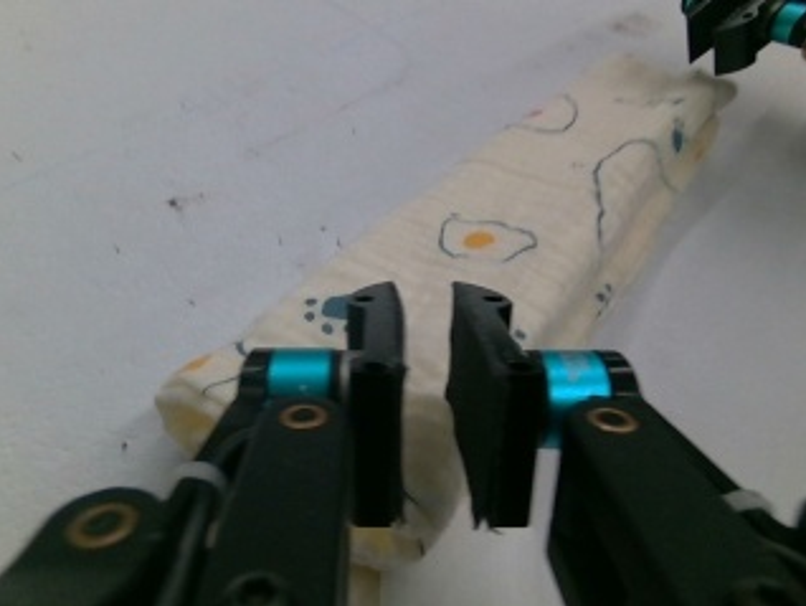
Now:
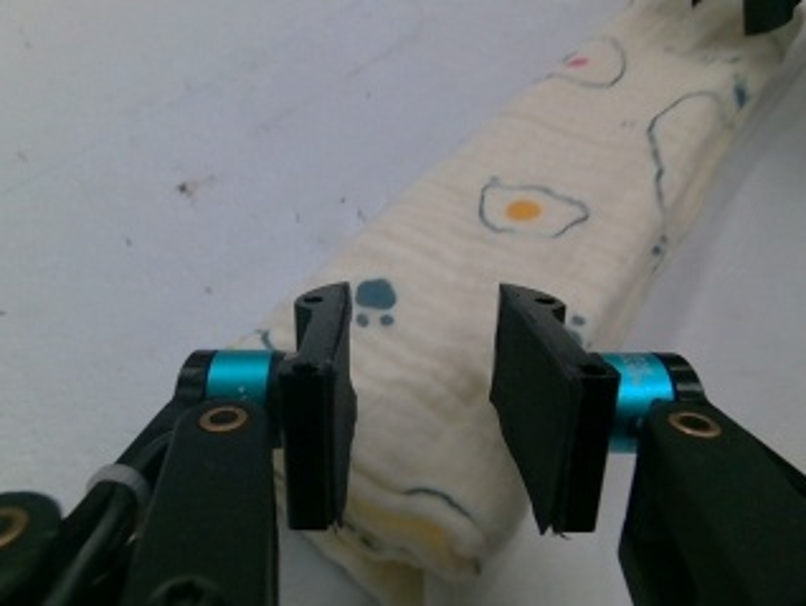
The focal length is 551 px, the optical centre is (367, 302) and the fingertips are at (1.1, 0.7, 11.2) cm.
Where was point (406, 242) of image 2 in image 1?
[370, 265]
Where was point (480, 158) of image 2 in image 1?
[443, 197]
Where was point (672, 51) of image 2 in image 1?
[621, 101]
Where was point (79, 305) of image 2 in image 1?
[66, 306]
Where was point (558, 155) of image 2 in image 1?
[513, 194]
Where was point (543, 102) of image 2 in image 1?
[502, 149]
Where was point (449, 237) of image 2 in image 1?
[411, 261]
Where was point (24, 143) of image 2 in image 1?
[19, 144]
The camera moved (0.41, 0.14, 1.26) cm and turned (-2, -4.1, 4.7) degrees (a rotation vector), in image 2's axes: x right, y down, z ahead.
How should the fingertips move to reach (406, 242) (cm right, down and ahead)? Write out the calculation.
Match in image 1: (370, 265)
Lens distortion: small
Without the rotation = (370, 265) rotated by (2, 4.1, -4.7) degrees = (406, 244)
Disparity in y = 244 - 242 = 2 px, too small to triangulate
Estimated depth ~ 15.0 cm
Right of the camera = (x - centre x) * depth / focal length = (406 - 367) * 15.0 / 551 = 1.1 cm
Down from the camera = (y - centre y) * depth / focal length = (242 - 302) * 15.0 / 551 = -1.6 cm
Offset = (right, down, depth) - fingertips = (1.1, -1.6, 15.0) - (1.1, 0.7, 11.2) = (0.0, -2.3, 3.8) cm
Would closing now pinch that exact spot? no
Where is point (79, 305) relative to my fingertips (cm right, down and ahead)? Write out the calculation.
Match in image 1: (66, 306)
Lens distortion: small
Without the rotation = (66, 306) rotated by (2, 4.1, -4.7) degrees = (116, 309)
Disparity in x = 116 - 79 = 37 px
Pixels from centre = 116 - 367 = -251 px
Depth = (focal length * move right - pixels from centre * move ahead) / disparity = (551 * 0.41 - (-251) * 1.26) / 37 = (225.91 - (-316.26)) / 37 = 542.17 / 37 = 14.7 cm
Right of the camera = (x - centre x) * depth / focal length = (79 - 367) * 14.7 / 551 = -7.7 cm
Down from the camera = (y - centre y) * depth / focal length = (305 - 302) * 14.7 / 551 = 0.1 cm
Offset = (right, down, depth) - fingertips = (-7.7, 0.1, 14.7) - (1.1, 0.7, 11.2) = (-8.8, -0.6, 3.5) cm
Would closing now pinch that exact spot? no
